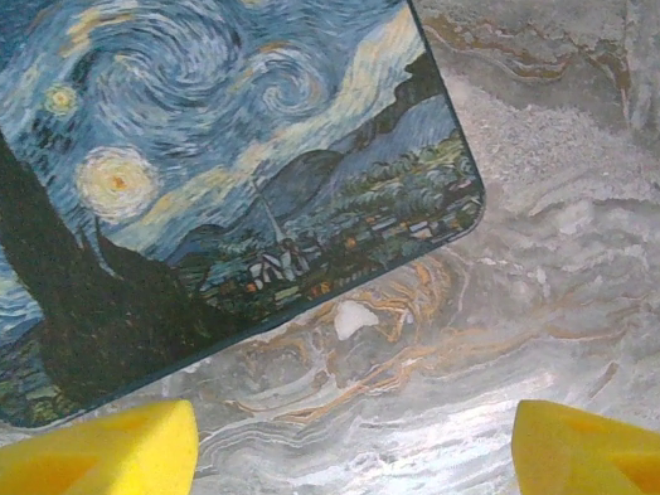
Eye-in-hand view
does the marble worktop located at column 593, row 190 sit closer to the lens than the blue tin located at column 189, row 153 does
No
